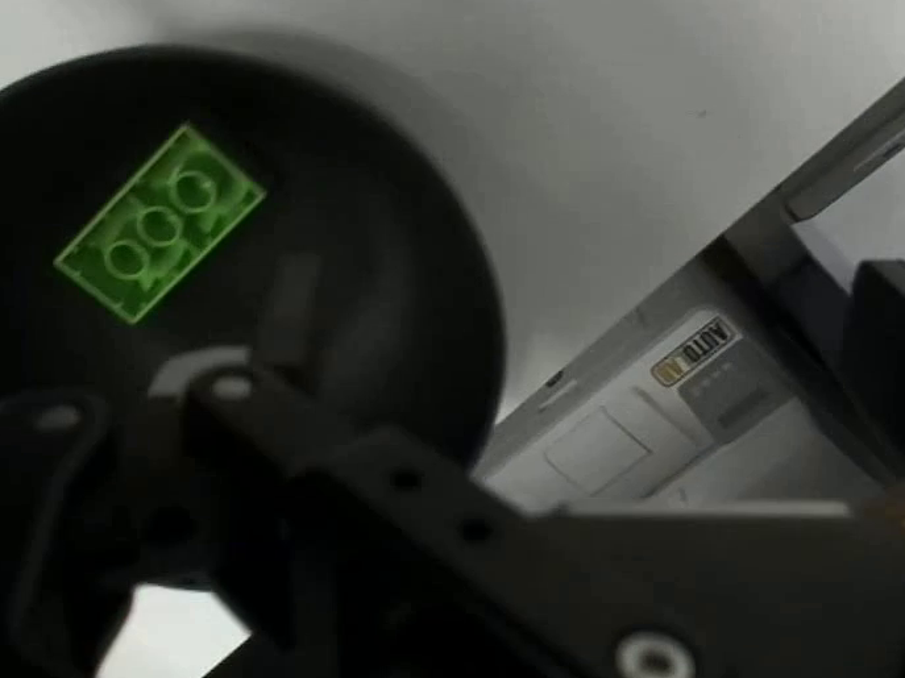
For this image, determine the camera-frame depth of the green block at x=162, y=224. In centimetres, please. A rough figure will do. 29 centimetres
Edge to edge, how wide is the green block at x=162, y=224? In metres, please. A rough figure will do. 0.03 metres
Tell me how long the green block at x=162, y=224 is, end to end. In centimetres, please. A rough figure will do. 6 centimetres
